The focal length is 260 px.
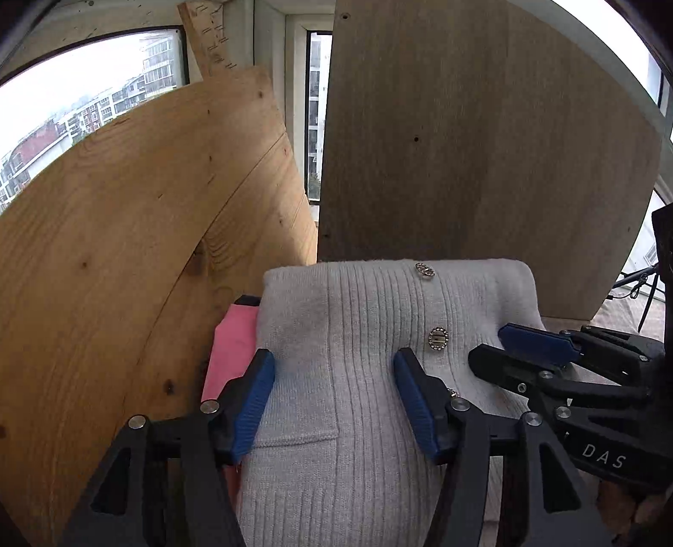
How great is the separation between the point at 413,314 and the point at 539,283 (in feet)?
1.153

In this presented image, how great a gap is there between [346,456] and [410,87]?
27.3cm

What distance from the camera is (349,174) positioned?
265 mm

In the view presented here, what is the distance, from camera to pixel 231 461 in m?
0.058

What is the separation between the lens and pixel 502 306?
0.449 feet

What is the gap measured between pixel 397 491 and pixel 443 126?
0.914ft

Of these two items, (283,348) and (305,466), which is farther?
(283,348)

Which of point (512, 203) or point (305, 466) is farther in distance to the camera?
point (512, 203)

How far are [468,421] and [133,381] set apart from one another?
0.441 feet

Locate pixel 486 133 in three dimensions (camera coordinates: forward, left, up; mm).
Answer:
(213, -156, 147)

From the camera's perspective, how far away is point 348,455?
0.078 meters

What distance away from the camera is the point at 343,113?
0.724ft

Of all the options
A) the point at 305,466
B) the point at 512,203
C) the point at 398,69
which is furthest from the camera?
the point at 512,203

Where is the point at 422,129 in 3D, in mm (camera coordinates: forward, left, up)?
(221, -84, 142)

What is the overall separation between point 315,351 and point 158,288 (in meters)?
0.082

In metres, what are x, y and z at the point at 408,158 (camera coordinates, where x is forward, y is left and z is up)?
(0.245, -0.073, 0.117)

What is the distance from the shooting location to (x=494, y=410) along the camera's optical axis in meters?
0.101

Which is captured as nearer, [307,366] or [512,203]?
[307,366]

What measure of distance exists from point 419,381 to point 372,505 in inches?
1.96

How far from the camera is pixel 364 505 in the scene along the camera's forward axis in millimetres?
63

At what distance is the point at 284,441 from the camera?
81 millimetres

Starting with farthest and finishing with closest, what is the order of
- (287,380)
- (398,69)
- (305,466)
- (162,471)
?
(398,69), (287,380), (305,466), (162,471)

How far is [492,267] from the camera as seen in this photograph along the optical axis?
14.4 centimetres
